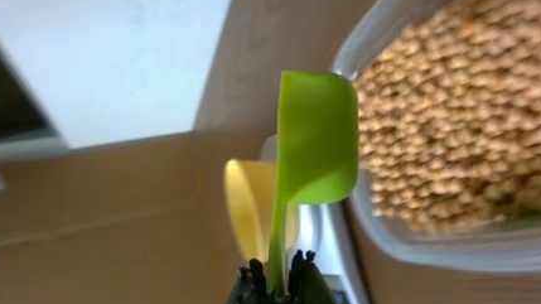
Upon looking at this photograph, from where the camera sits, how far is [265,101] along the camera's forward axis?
22.59 inches

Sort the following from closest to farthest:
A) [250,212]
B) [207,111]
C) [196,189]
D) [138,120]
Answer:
[250,212] < [207,111] < [138,120] < [196,189]

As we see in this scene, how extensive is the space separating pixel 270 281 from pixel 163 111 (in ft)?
3.323

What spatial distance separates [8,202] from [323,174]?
123.0 cm

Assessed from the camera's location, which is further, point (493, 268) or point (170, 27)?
point (170, 27)

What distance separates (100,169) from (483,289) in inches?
43.75

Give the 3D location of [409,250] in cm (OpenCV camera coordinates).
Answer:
(6.5, 4.6, 19.2)

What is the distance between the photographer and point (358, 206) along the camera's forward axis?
0.744ft

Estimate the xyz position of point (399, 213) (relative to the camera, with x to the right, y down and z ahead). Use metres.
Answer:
(0.068, 0.033, 0.216)

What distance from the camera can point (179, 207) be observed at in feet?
3.949

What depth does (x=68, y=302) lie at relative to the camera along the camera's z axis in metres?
1.070

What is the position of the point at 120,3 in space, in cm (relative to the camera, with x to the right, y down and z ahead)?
(-22.3, -22.1, 60.4)

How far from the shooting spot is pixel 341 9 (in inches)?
13.74

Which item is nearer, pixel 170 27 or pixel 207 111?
pixel 170 27

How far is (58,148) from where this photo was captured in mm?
1137

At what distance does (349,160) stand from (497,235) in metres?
0.079

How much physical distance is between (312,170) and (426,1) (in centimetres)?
11.0

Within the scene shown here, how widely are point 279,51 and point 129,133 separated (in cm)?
78.0

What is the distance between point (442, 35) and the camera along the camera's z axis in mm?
179

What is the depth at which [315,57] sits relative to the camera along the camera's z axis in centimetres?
40.6

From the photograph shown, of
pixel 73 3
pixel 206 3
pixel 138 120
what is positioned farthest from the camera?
pixel 138 120

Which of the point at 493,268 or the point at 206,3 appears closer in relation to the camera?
the point at 493,268

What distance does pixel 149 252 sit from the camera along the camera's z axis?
1151 mm
